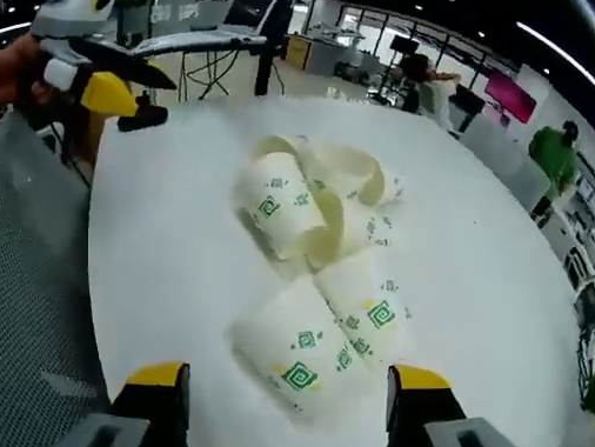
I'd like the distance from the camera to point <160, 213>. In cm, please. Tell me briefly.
About 23.4 centimetres.
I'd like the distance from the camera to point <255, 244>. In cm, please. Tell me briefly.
About 23.9 centimetres.
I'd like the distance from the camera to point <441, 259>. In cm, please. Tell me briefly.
About 30.0 centimetres.
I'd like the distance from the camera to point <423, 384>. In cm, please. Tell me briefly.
About 7.4 centimetres.
